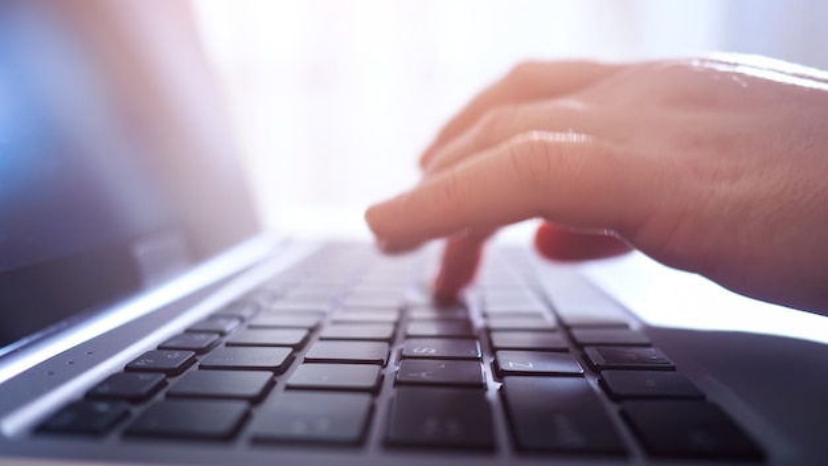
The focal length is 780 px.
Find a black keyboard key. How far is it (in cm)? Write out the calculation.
Pixel: (688, 430)
Edges: (623, 415), (761, 450)
Size in the image = sqrt((761 - 623)^2 + (450 - 415)^2) = 142 px
True size ≈ 1.8 cm
Distance = focal length * true size / size in the image = 780 * 1.8 / 142 = 9.9 cm
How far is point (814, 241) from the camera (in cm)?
13.3
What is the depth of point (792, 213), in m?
0.14
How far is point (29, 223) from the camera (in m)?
0.14
